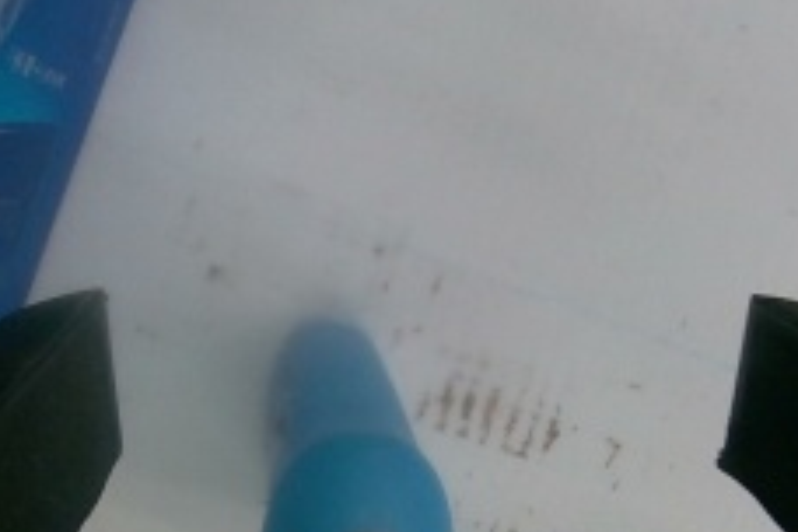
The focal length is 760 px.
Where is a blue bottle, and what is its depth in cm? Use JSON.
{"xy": [358, 502], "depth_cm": 19.1}
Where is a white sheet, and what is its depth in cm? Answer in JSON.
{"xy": [656, 155], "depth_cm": 36.2}
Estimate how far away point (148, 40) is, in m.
0.333
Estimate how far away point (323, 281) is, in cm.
35.5
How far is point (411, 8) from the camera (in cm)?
34.2
